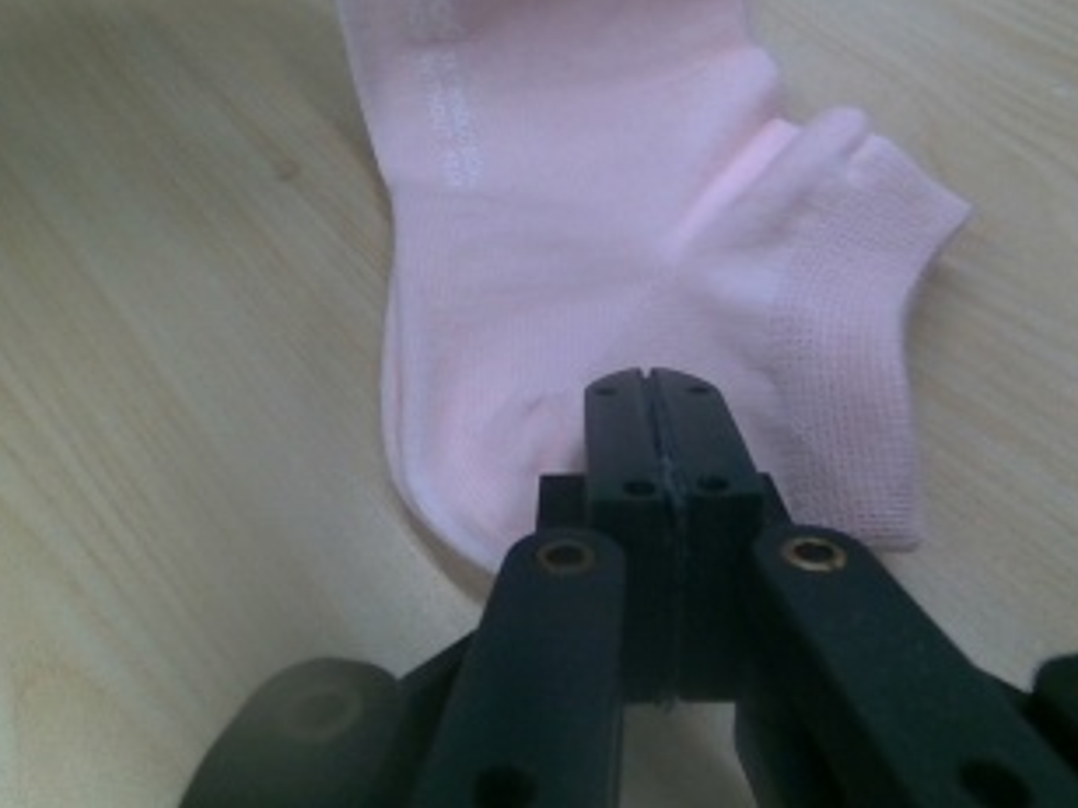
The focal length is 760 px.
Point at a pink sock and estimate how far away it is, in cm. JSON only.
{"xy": [645, 229], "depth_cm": 12.8}
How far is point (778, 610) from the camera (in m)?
0.062
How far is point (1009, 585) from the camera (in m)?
0.106
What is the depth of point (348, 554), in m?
0.114
